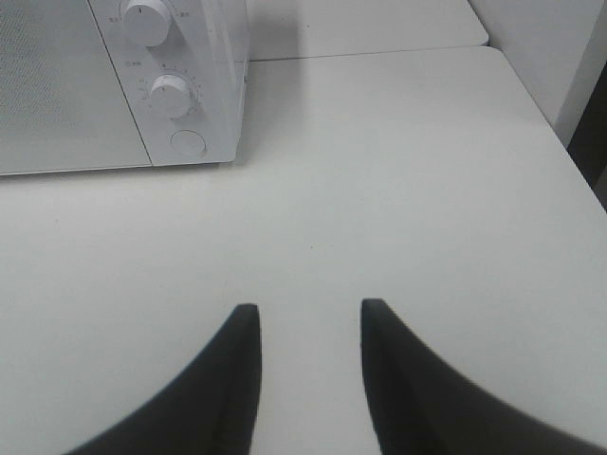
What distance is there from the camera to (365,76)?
2.080 feet

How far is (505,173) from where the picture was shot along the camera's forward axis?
50.2 centimetres

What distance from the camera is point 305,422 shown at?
34.4cm

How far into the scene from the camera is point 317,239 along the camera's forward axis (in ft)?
1.49

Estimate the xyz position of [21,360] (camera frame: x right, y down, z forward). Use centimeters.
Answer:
(-22.8, 12.1, 38.7)

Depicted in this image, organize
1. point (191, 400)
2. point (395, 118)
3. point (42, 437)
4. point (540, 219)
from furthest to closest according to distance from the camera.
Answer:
1. point (395, 118)
2. point (540, 219)
3. point (42, 437)
4. point (191, 400)

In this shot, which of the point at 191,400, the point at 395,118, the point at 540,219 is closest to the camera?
the point at 191,400

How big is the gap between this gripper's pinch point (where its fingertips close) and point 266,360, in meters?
0.27

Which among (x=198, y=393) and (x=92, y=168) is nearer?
(x=198, y=393)

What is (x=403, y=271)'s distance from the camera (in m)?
0.42

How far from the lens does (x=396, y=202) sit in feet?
1.58

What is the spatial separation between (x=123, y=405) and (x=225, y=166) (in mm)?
263

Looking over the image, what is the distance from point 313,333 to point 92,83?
298 millimetres

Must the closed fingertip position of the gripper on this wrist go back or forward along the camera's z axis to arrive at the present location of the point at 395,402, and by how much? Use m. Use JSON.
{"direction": "back", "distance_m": 0.038}

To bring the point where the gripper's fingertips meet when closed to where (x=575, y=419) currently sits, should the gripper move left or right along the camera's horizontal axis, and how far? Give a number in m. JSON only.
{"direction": "right", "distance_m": 0.189}

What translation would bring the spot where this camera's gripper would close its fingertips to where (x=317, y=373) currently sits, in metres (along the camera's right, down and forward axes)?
(0.010, 0.095, 0.247)

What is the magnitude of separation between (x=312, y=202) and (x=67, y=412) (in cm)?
27.6

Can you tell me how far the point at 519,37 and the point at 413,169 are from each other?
239mm

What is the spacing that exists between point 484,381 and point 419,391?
318 mm

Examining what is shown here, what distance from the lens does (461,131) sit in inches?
21.68

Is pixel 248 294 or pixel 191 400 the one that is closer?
pixel 191 400

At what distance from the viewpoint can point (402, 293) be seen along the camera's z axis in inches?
16.15

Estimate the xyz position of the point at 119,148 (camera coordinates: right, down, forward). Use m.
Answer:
(-0.190, -0.065, 0.493)

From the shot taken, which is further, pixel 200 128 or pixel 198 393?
pixel 200 128

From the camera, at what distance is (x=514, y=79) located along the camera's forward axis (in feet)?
2.03

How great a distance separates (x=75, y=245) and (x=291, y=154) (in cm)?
24.1

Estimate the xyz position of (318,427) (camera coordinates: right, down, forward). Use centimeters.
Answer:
(1.0, 15.5, 34.1)
